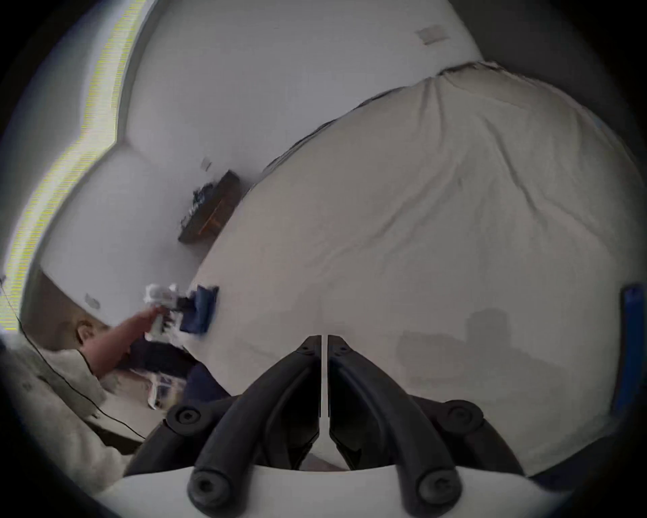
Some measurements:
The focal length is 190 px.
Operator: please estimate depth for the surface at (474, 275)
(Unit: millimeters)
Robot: 201 mm
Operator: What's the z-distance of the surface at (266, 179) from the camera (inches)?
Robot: 48.3 in
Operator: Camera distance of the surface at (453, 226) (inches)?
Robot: 9.8 in
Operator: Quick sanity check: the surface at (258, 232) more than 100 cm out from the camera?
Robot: No
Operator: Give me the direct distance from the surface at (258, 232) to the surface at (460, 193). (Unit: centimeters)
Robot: 68.0 cm
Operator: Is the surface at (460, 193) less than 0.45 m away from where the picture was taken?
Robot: Yes
